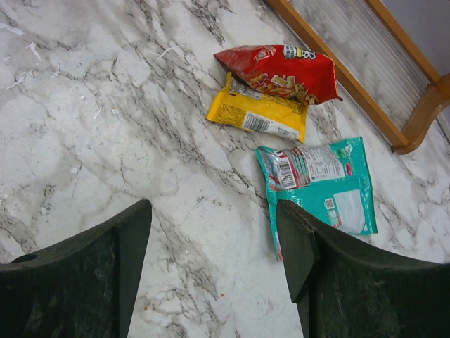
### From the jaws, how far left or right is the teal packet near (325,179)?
13.0 centimeters to the right.

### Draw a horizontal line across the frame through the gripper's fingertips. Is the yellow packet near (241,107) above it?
Yes.

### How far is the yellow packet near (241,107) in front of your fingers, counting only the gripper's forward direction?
18.3 centimeters.

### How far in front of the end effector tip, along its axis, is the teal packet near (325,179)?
12.4 centimeters.

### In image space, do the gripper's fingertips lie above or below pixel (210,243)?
Above.

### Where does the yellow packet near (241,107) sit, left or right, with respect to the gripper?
Right.

